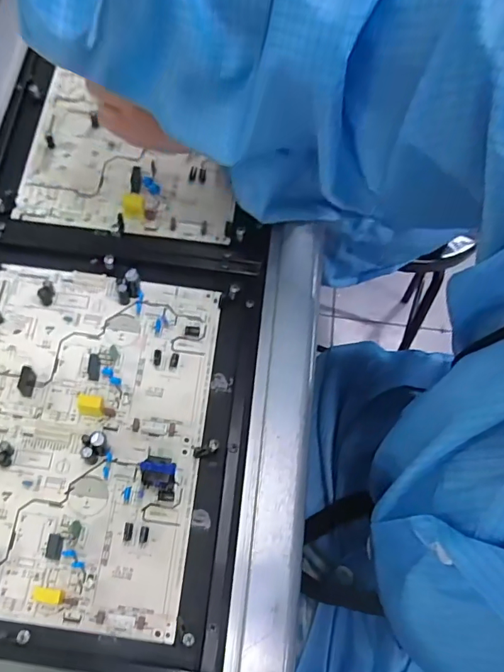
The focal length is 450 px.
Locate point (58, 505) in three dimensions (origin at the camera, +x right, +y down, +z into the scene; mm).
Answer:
(-144, 126, 294)

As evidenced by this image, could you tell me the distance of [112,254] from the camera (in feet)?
1.362

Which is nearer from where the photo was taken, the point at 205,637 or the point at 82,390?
the point at 205,637

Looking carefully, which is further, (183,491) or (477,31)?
(183,491)

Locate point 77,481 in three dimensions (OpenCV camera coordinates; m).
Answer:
(-0.132, 0.111, 0.307)

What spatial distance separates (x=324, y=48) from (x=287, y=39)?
2.1 cm

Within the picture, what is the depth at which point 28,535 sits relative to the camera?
0.278 meters

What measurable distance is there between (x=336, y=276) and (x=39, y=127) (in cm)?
53.0

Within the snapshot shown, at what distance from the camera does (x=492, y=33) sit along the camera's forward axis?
234mm

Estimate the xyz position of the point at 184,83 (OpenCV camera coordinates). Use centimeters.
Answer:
(-4.7, -14.4, 34.0)

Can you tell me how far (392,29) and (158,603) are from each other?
34.3 cm

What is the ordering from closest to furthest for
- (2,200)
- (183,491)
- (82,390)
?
(183,491) → (82,390) → (2,200)

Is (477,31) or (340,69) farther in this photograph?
(340,69)

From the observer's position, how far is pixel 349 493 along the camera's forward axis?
1.470ft

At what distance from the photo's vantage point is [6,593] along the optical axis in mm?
253

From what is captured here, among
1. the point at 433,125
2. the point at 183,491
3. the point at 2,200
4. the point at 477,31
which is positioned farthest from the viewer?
the point at 2,200

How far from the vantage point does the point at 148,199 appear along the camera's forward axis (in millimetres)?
464

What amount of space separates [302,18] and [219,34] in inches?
2.52

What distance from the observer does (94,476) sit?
0.311 meters

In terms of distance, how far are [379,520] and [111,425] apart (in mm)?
218

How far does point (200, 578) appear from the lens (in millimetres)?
282

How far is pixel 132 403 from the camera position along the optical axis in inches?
13.76

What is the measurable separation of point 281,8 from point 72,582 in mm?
349
